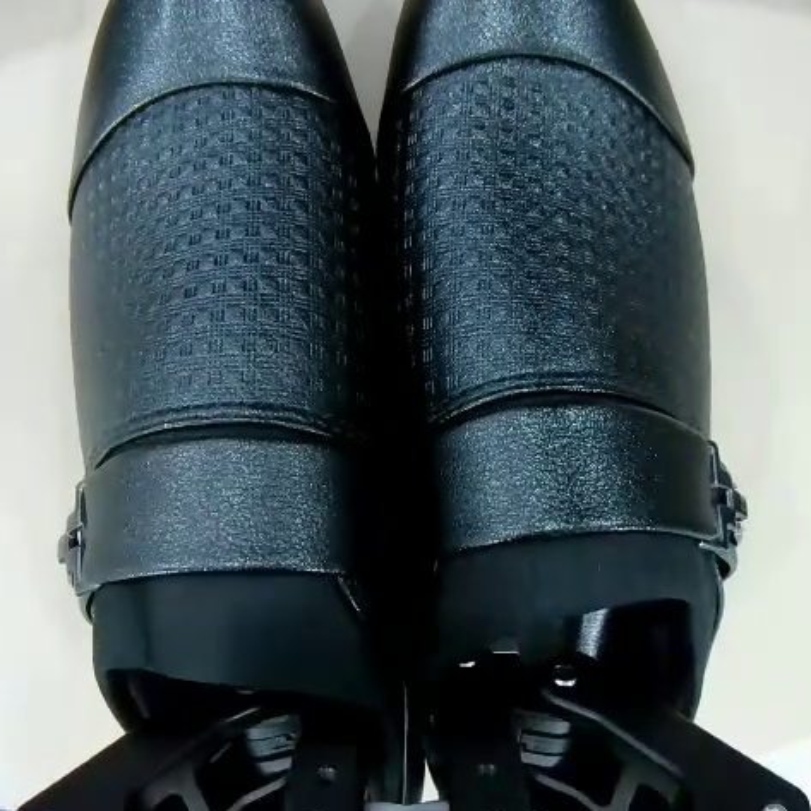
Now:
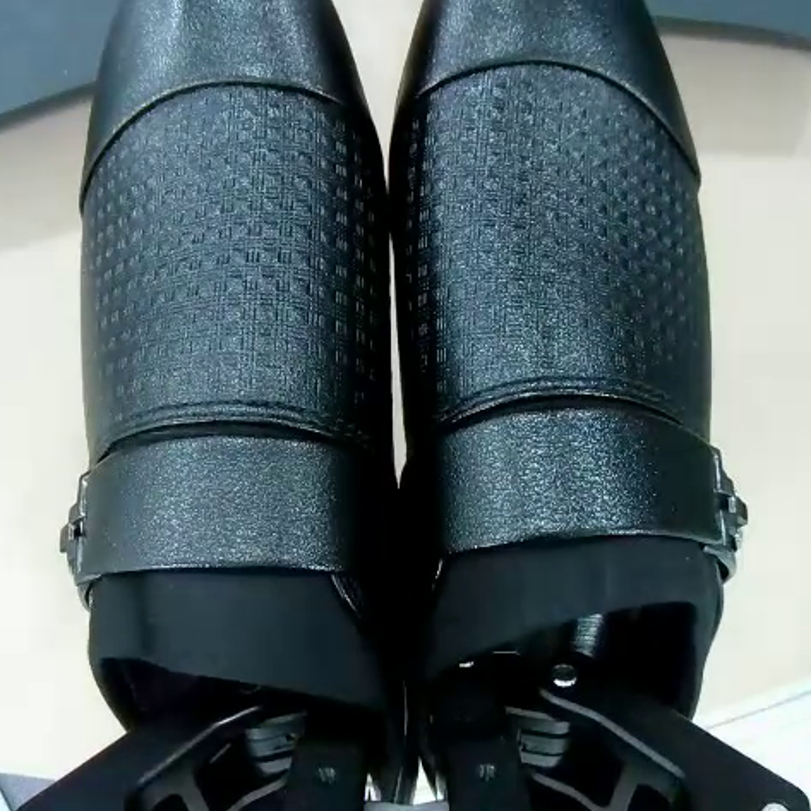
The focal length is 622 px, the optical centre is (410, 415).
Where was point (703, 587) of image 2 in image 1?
on the gripper
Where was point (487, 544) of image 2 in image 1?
moved
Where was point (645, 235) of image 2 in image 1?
moved
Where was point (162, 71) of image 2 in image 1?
moved
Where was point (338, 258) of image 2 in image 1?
moved
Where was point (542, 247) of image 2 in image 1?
moved
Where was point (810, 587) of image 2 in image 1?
out of view
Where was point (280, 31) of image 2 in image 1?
moved
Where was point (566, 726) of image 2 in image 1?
on the gripper
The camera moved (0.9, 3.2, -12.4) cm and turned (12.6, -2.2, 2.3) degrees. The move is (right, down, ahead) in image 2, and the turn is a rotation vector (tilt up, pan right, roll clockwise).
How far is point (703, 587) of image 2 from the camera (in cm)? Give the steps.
In image 1: it moves with the camera, so can't triangulate
Depth ≈ 10.3 cm
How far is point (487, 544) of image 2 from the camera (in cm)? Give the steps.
In image 1: it moved, so can't triangulate
Depth ≈ 10.3 cm
